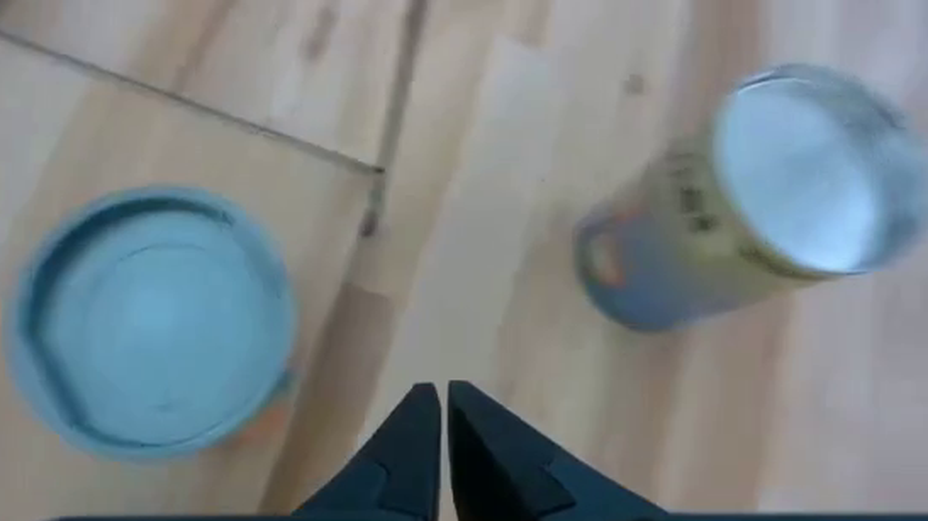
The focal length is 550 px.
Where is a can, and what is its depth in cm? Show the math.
Pixel: (771, 209)
Edges: (720, 107), (774, 293)
Span in the image = √((774 - 720)² + (293 - 107)²) = 194 px
Actual span ≈ 6.0 cm
Depth = focal length × actual span / span in the image = 550 × 6.0 / 194 = 17.0 cm
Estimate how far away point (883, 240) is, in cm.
16.0
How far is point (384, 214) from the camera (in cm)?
24.7
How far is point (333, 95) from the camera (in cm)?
25.7
